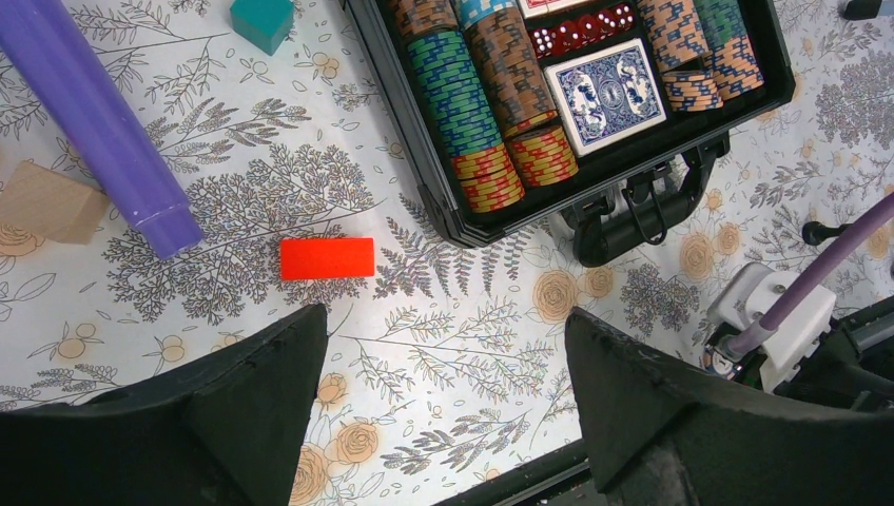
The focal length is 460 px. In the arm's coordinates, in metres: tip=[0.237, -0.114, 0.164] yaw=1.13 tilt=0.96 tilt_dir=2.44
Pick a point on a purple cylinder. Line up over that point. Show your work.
Purple cylinder: pixel (44, 44)
Spot straight below the gripper: (362, 296)
Error right in the picture ≈ -0.157 m
Error up in the picture ≈ 0.120 m
Picture right, in the arm's axes = (cos(yaw), sin(yaw)) = (cos(1.13), sin(1.13)) = (0.427, 0.904)
Picture up, in the arm's axes = (-sin(yaw), cos(yaw)) = (-0.904, 0.427)
Move = error right × picture right + error up × picture up = -0.157 × (0.427, 0.904) + 0.120 × (-0.904, 0.427) = (-0.176, -0.091) m
Target = tip + move = (0.237, -0.114) + (-0.176, -0.091) = (0.061, -0.205) m
Length of the move = √((-0.176)² + (-0.091)²) = 0.198 m
Lined up before the move (within 0.02 m)? 0.198 ≥ 0.02, so no
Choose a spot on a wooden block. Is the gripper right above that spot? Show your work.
Wooden block: pixel (51, 205)
Spot straight below the gripper: (362, 296)
Error right in the picture ≈ -0.154 m
Error up in the picture ≈ 0.046 m
Picture right, in the arm's axes = (cos(yaw), sin(yaw)) = (cos(1.13), sin(1.13)) = (0.427, 0.904)
Picture up, in the arm's axes = (-sin(yaw), cos(yaw)) = (-0.904, 0.427)
Move = error right × picture right + error up × picture up = -0.154 × (0.427, 0.904) + 0.046 × (-0.904, 0.427) = (-0.107, -0.120) m
Target = tip + move = (0.237, -0.114) + (-0.107, -0.120) = (0.130, -0.234) m
Length of the move = √((-0.107)² + (-0.120)²) = 0.161 m
Lined up (within 0.02 m)? 0.161 ≥ 0.02, so no
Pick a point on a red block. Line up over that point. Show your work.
Red block: pixel (314, 258)
Spot straight below the gripper: (362, 296)
Error right in the picture ≈ -0.032 m
Error up in the picture ≈ 0.023 m
Picture right, in the arm's axes = (cos(yaw), sin(yaw)) = (cos(1.13), sin(1.13)) = (0.427, 0.904)
Picture up, in the arm's axes = (-sin(yaw), cos(yaw)) = (-0.904, 0.427)
Move = error right × picture right + error up × picture up = -0.032 × (0.427, 0.904) + 0.023 × (-0.904, 0.427) = (-0.034, -0.019) m
Target = tip + move = (0.237, -0.114) + (-0.034, -0.019) = (0.203, -0.133) m
Length of the move = √((-0.034)² + (-0.019)²) = 0.039 m
Lined up before the move (within 0.02 m)? 0.039 ≥ 0.02, so no
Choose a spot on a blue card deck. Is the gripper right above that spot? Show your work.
Blue card deck: pixel (603, 86)
Spot straight below the gripper: (362, 296)
Error right in the picture ≈ 0.165 m
Error up in the picture ≈ 0.151 m
Picture right, in the arm's axes = (cos(yaw), sin(yaw)) = (cos(1.13), sin(1.13)) = (0.427, 0.904)
Picture up, in the arm's axes = (-sin(yaw), cos(yaw)) = (-0.904, 0.427)
Move = error right × picture right + error up × picture up = 0.165 × (0.427, 0.904) + 0.151 × (-0.904, 0.427) = (-0.066, 0.214) m
Target = tip + move = (0.237, -0.114) + (-0.066, 0.214) = (0.171, 0.100) m
Length of the move = √((-0.066)² + 0.214²) = 0.224 m
Lined up (within 0.02 m)? 0.224 ≥ 0.02, so no
